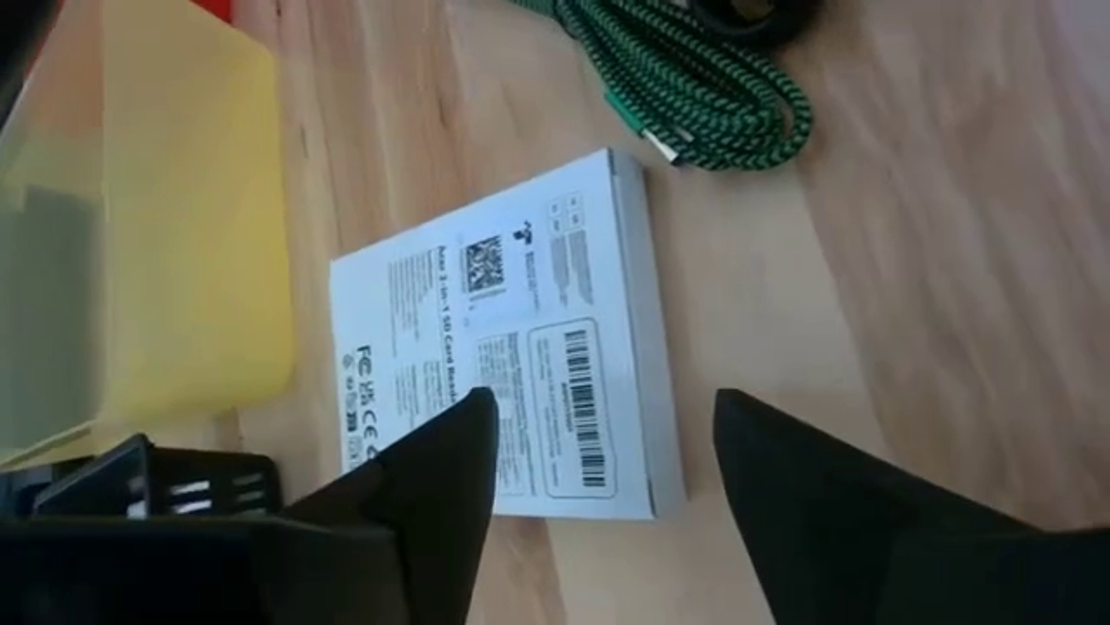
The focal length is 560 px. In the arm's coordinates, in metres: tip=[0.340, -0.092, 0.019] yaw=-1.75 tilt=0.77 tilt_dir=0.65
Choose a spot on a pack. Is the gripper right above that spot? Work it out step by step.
Pack: pixel (503, 339)
Where the gripper would land: (654, 414)
Error right in the image ≈ -0.039 m
Error up in the image ≈ 0.018 m
Image right, in the arm's axes = (cos(yaw), sin(yaw)) = (cos(-1.75), sin(-1.75)) = (-0.178, -0.984)
Image up, in the arm's axes = (-sin(yaw), cos(yaw)) = (0.984, -0.178)
Move = error right × image right + error up × image up = -0.039 × (-0.178, -0.984) + 0.018 × (0.984, -0.178) = (0.025, 0.035) m
Goal = tip + move = (0.340, -0.092) + (0.025, 0.035) = (0.365, -0.057) m
Length of the move = √(0.025² + 0.035²) = 0.043 m
Lined up (within 0.02 m)? 0.043 ≥ 0.02, so no
